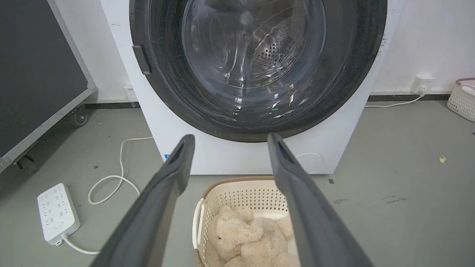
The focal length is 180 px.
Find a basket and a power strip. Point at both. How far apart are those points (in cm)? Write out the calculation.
Basket: at (251, 191), depth ≈ 52.8 cm
Power strip: at (58, 215), depth ≈ 57.9 cm
Gap across the image ≈ 65.0 cm
Depth gap = 57.9 − 52.8 = 5.1 cm
Total distance = √(gap across the image² + depth gap²) = √(65.0² + 5.1²) = 65.2 cm
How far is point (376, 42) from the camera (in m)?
0.323
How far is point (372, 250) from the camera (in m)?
0.476
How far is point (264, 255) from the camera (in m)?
0.399
